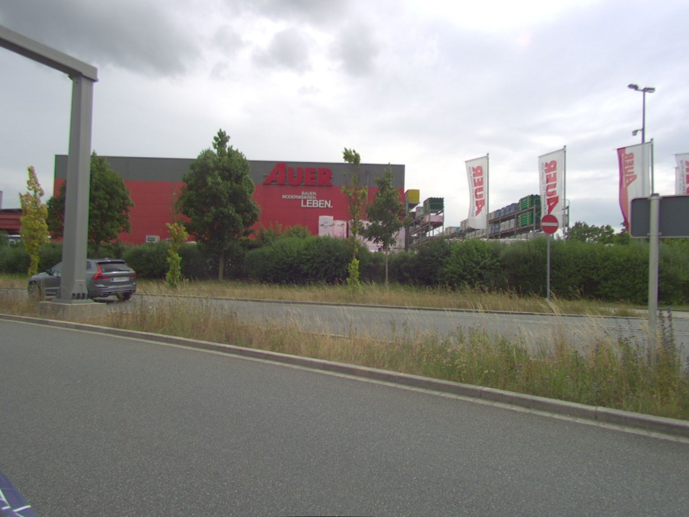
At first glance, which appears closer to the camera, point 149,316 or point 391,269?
point 149,316

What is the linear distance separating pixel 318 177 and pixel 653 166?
1111 inches

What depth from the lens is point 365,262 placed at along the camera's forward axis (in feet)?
82.0

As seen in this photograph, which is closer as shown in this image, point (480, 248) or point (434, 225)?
point (480, 248)

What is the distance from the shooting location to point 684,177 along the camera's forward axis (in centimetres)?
2195

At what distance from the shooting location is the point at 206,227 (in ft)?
89.0

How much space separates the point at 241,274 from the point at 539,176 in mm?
20601

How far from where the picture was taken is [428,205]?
3353cm

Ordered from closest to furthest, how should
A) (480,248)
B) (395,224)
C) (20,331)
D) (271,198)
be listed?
1. (20,331)
2. (480,248)
3. (395,224)
4. (271,198)

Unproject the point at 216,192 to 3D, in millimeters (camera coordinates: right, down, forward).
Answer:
(-7865, -3931, 26087)

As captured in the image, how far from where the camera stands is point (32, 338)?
818 cm

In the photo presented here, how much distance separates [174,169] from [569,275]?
121 feet

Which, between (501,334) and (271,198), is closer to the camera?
(501,334)

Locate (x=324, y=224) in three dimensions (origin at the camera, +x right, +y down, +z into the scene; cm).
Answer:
(-179, -297, 3859)

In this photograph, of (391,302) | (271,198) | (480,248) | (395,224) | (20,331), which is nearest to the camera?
(20,331)

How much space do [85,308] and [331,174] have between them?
111 ft

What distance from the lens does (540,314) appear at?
12.0 m

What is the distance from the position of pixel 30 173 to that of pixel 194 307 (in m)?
21.6

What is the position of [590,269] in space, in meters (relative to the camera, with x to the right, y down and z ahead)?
(9.88, 0.44, 17.72)

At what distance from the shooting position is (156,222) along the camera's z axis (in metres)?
42.0

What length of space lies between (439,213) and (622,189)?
1376 cm

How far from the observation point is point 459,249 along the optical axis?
20.3 metres

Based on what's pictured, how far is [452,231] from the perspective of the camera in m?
49.6
